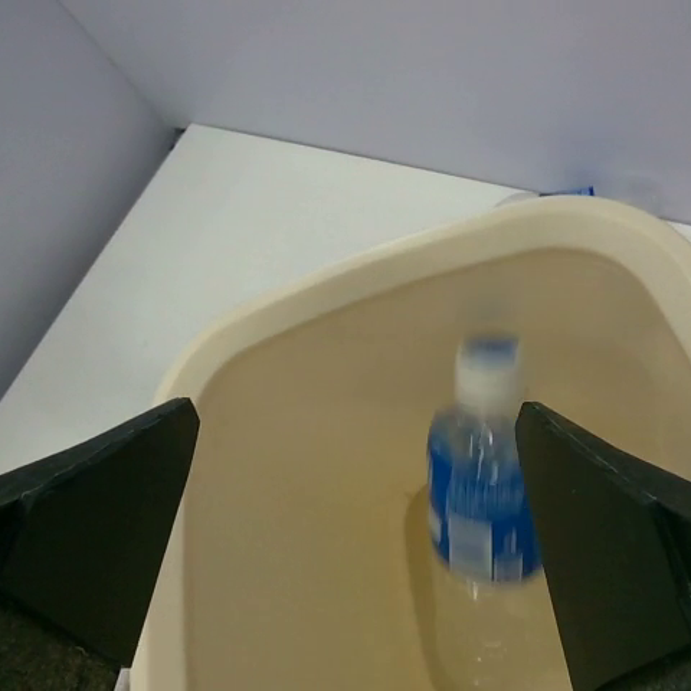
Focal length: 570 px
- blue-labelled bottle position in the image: x=485, y=477
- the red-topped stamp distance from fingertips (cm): No red-topped stamp in this image
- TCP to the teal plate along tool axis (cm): Teal plate not found
